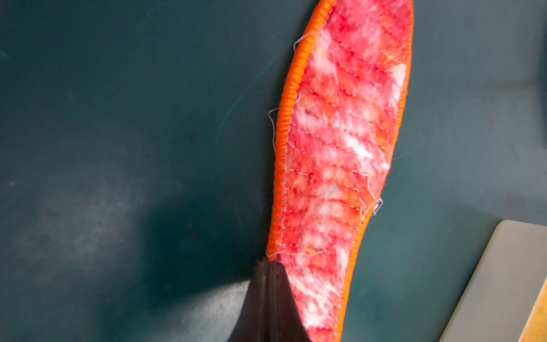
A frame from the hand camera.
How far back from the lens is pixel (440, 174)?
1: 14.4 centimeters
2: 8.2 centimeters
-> 1: 14.4 centimeters
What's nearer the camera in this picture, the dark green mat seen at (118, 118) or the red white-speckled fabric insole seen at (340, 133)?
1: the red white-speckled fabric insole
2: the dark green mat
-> 2: the dark green mat
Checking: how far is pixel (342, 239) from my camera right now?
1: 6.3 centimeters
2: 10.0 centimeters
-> 2: 10.0 centimeters
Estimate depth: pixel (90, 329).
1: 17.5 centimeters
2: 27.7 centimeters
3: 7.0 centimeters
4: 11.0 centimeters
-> 3: 7.0 centimeters
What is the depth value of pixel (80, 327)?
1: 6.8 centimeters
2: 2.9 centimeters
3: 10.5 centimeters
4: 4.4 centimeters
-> 1: 6.8 centimeters
